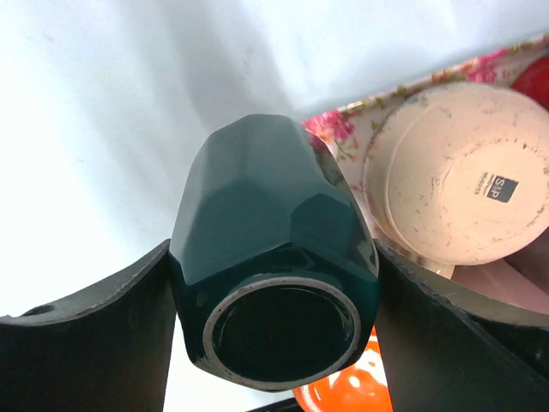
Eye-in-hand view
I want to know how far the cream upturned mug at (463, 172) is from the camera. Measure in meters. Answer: approx. 0.150 meters
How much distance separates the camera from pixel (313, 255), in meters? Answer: approx. 0.091 meters
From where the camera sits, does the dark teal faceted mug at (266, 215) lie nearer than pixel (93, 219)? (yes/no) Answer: yes
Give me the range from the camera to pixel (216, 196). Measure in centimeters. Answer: approx. 10.9 centimeters
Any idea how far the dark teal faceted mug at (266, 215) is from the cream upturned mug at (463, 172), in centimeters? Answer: approx. 10.3 centimeters
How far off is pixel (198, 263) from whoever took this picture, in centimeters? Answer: approx. 9.3 centimeters
